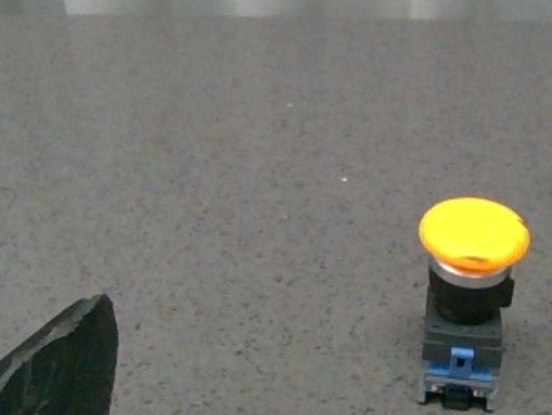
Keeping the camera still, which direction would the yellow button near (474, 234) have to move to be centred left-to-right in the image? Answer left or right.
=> Left
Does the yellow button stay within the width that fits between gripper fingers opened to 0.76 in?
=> Nope
